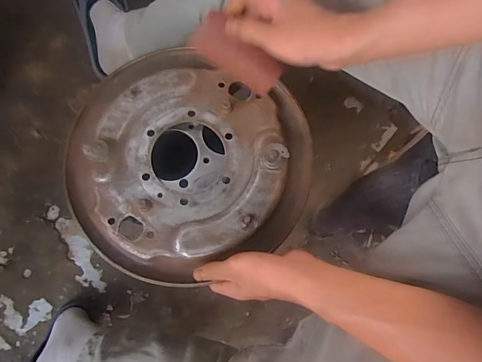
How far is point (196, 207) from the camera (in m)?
0.435
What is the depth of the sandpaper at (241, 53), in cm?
39.8
